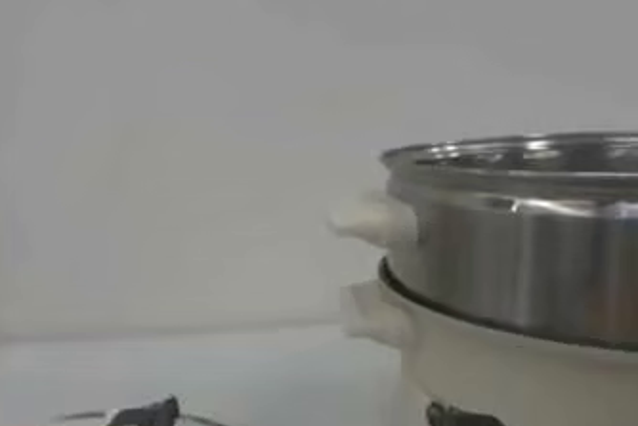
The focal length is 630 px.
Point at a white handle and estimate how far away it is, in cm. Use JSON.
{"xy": [379, 220], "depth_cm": 34.3}
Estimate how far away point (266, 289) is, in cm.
73.0
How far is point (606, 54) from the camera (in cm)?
66.3
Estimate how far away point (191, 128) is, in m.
0.675
